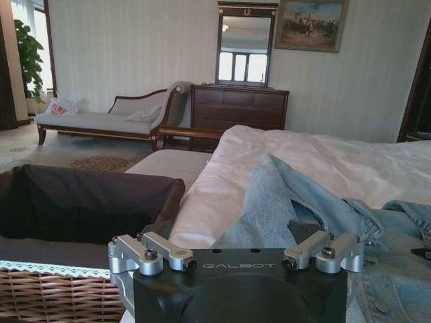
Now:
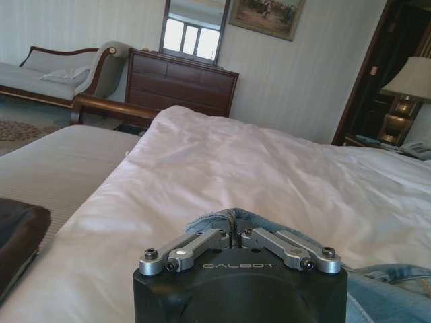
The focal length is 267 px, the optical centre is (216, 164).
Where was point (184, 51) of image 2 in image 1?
[236, 79]
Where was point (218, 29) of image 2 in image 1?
[265, 53]
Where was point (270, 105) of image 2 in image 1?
[324, 115]
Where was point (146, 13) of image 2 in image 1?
[202, 53]
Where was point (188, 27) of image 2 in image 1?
[237, 56]
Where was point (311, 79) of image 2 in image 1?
[363, 85]
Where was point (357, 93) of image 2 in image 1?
[418, 91]
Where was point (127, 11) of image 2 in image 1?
[186, 54]
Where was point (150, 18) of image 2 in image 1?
[205, 56]
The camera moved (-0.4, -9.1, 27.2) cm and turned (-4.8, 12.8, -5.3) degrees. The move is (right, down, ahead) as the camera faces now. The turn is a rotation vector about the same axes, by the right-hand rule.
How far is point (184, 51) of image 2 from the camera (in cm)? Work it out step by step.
Match in image 1: (236, 79)
Lens distortion: small
With the camera's turn undone = (236, 79) rotated by (4.8, -12.8, 5.3) degrees = (185, 53)
Disparity in y = 53 - 51 = 2 px, too small to triangulate
Depth: about 315.0 cm
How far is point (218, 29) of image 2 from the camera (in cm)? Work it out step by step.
Match in image 1: (265, 53)
Lens distortion: small
With the camera's turn undone = (265, 53) rotated by (4.8, -12.8, 5.3) degrees = (217, 31)
Disparity in y = 31 - 29 = 2 px, too small to triangulate
Depth: about 309.2 cm
